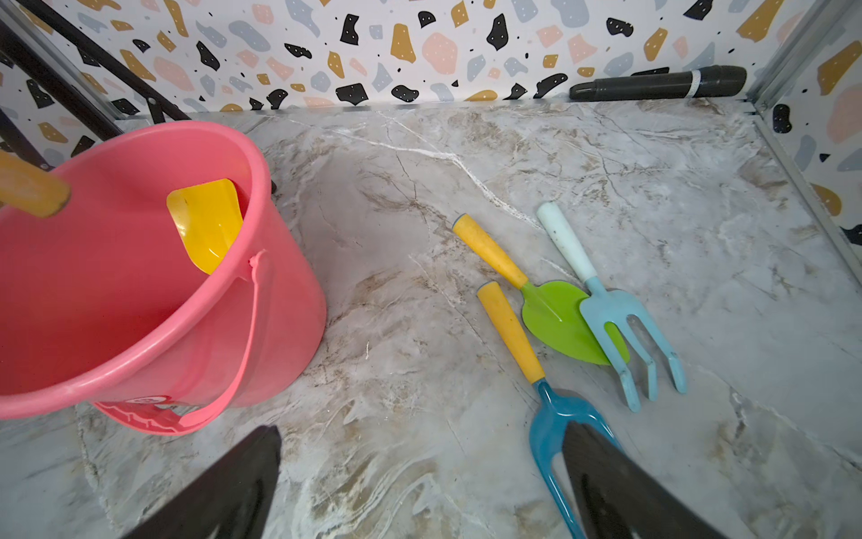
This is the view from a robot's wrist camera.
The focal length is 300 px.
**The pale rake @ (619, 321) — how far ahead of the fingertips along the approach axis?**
18.1 cm

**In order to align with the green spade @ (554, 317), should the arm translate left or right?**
right

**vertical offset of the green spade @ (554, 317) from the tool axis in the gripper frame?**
9.5 cm down

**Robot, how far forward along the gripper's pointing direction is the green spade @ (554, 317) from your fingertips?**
19.8 cm

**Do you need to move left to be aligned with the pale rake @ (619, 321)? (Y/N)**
N

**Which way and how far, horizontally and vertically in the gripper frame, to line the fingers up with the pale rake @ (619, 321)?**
18.9 cm right, 8.7 cm down

